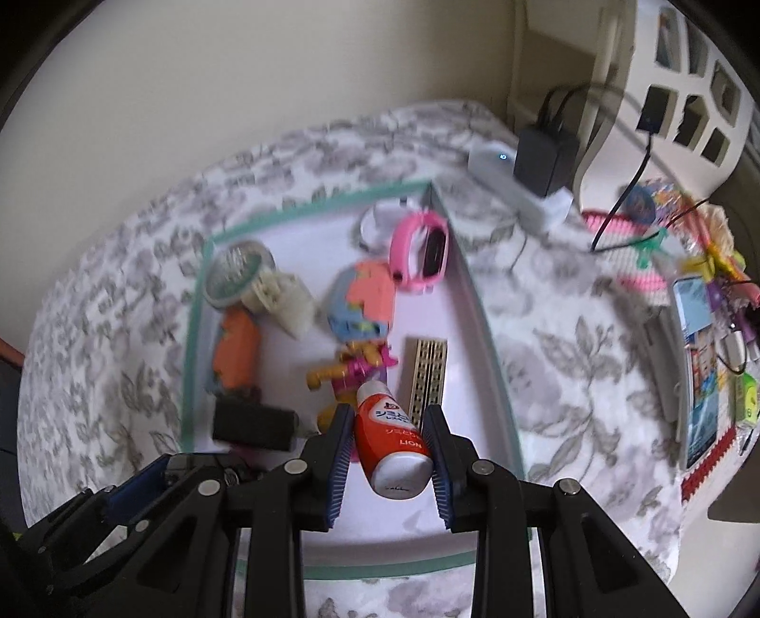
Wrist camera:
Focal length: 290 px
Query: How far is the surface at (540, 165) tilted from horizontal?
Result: 85 degrees.
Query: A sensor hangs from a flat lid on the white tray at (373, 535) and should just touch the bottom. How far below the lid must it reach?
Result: 0.023 m.
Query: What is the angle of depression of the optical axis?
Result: 61 degrees.
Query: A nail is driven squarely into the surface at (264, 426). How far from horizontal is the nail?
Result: 71 degrees.
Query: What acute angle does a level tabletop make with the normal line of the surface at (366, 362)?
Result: 80 degrees.
